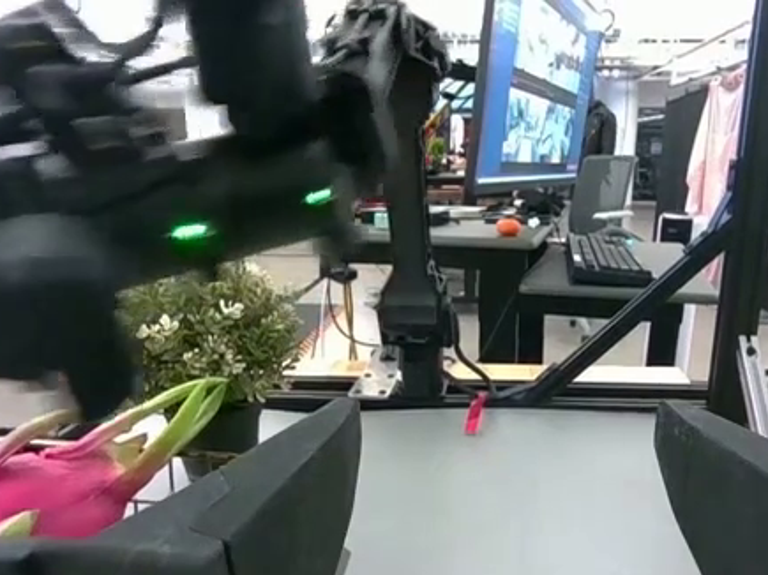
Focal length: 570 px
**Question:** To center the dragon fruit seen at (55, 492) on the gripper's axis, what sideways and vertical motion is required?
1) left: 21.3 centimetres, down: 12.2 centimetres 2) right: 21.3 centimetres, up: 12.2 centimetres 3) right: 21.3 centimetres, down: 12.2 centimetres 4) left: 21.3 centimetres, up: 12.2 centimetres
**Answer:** 1

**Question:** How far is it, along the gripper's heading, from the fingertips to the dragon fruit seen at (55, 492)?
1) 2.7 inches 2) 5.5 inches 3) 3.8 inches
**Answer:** 2

